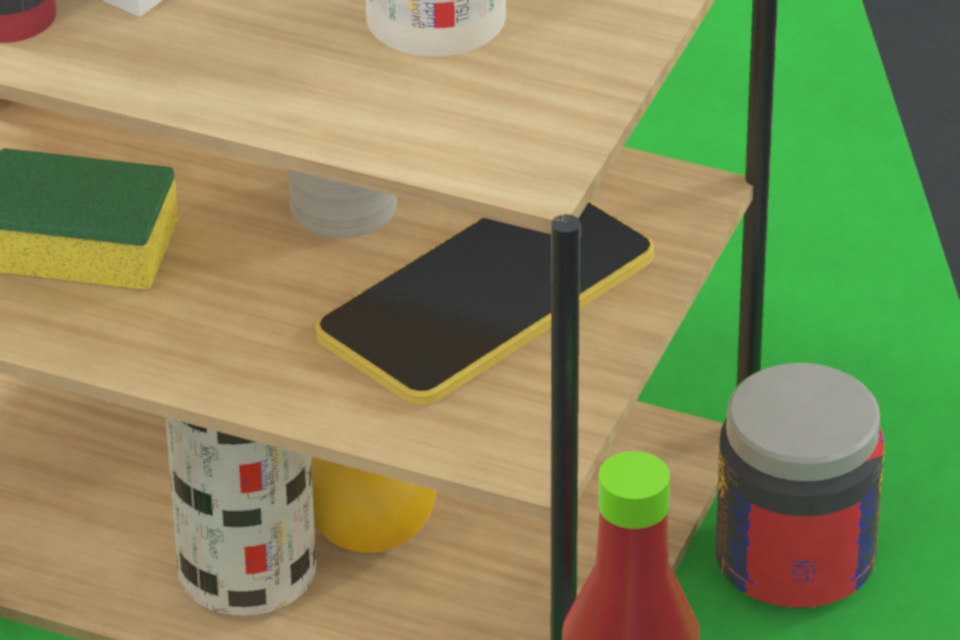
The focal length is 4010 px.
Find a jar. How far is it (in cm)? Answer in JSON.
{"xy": [799, 486], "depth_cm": 190.9}
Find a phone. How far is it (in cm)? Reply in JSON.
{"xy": [471, 302], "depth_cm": 186.7}
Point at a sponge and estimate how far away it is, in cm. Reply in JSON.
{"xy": [84, 218], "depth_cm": 187.8}
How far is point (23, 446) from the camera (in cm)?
205.0
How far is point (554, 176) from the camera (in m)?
1.69
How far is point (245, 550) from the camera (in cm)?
191.7
